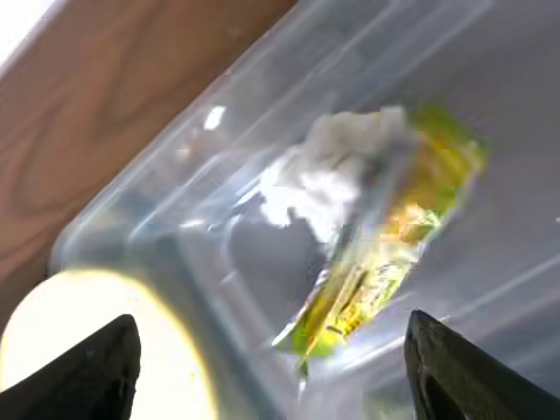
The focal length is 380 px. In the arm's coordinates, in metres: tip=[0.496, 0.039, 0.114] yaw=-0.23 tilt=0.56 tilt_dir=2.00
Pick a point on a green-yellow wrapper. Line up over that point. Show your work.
Green-yellow wrapper: at (384, 274)
Spot straight below the gripper: (333, 284)
Error right in the picture ≈ 0.022 m
Error up in the picture ≈ 0.004 m
Picture right, in the arm's axes = (cos(yaw), sin(yaw)) = (cos(-0.23), sin(-0.23)) = (0.974, -0.228)
Picture up, in the arm's axes = (-sin(yaw), cos(yaw)) = (0.228, 0.974)
Move = error right × picture right + error up × picture up = 0.022 × (0.974, -0.228) + 0.004 × (0.228, 0.974) = (0.022, -0.001) m
New position = tip + move = (0.496, 0.039) + (0.022, -0.001) = (0.518, 0.038) m
Length of the move = √(0.022² + (-0.001)²) = 0.022 m
Already lined up (within 0.02 m)? 0.022 ≥ 0.02, so no
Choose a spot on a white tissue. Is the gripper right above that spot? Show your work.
White tissue: at (333, 175)
Spot straight below the gripper: (333, 284)
Error right in the picture ≈ 0.001 m
Error up in the picture ≈ 0.049 m
Picture right, in the arm's axes = (cos(yaw), sin(yaw)) = (cos(-0.23), sin(-0.23)) = (0.974, -0.228)
Picture up, in the arm's axes = (-sin(yaw), cos(yaw)) = (0.228, 0.974)
Move = error right × picture right + error up × picture up = 0.001 × (0.974, -0.228) + 0.049 × (0.228, 0.974) = (0.012, 0.047) m
New position = tip + move = (0.496, 0.039) + (0.012, 0.047) = (0.508, 0.086) m
Length of the move = √(0.012² + 0.047²) = 0.049 m
Lined up (within 0.02 m)? 0.049 ≥ 0.02, so no
